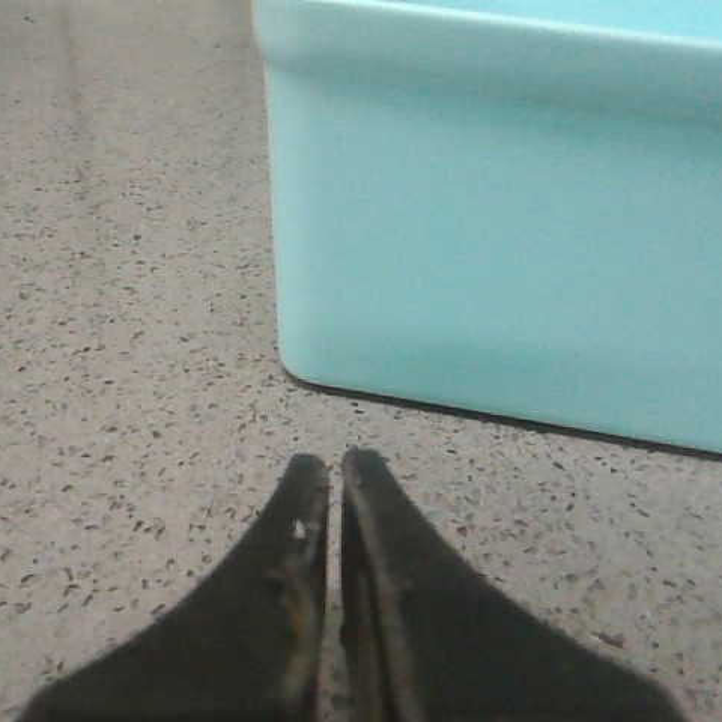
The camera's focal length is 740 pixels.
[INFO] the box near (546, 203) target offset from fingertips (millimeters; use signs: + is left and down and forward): [-46, -42, 59]
